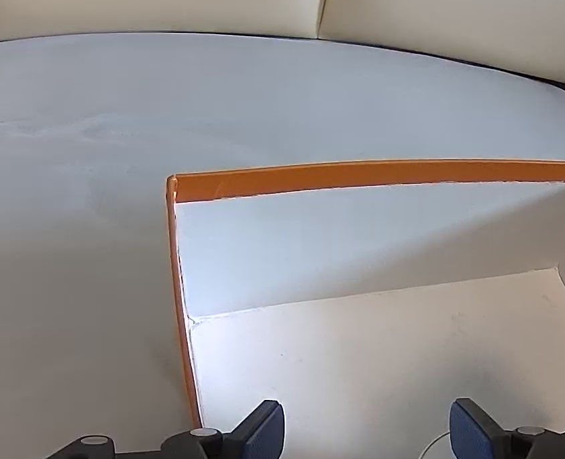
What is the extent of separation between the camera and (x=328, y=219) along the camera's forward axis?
0.890 ft

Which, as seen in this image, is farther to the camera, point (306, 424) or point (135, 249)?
point (135, 249)

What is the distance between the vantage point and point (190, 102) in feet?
1.60

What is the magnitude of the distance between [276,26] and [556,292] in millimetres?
459

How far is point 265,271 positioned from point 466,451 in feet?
0.62

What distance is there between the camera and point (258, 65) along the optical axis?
0.56m

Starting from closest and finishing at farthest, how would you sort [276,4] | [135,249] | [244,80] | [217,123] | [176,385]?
[176,385] < [135,249] < [217,123] < [244,80] < [276,4]

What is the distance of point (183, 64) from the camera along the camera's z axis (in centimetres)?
54.3

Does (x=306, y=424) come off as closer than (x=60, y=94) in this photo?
Yes

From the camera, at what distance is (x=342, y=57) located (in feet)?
1.97

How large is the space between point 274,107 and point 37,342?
319 millimetres

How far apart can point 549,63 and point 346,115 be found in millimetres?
383

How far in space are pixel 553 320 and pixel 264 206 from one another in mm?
237

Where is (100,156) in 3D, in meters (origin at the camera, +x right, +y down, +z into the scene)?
(-0.159, -0.066, 0.416)

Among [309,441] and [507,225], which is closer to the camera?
[309,441]

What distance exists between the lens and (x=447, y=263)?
1.081ft

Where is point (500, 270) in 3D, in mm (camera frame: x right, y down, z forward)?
(163, 29, 351)

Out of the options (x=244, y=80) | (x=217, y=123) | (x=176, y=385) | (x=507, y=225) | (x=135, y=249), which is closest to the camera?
(x=176, y=385)

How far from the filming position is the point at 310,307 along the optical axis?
0.32 meters

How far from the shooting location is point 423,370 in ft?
0.97

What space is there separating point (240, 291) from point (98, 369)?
9.9 cm

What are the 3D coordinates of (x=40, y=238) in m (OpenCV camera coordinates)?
(-0.182, 0.002, 0.345)

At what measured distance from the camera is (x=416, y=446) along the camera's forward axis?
0.26 m
